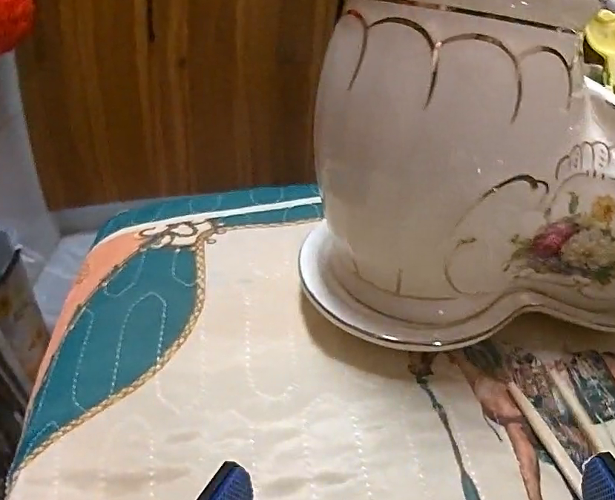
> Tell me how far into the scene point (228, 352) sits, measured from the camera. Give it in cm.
18.4 cm
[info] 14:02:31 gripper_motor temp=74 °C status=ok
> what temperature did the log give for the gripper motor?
the log gave the gripper motor temperature as 74 °c.
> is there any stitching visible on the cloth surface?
yes, there are stitched lines on it
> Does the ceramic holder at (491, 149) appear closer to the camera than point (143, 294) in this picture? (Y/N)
Y
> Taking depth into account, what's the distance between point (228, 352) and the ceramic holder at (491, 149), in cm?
12.6 cm
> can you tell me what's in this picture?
a white ceramic piece with gold trim and painted flowers sits on a quilted, patterned cover in cream, teal and orange, with a brown wooden panel behind it.
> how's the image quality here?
it's a bit soft and grainy, but the main things are easy to make out.
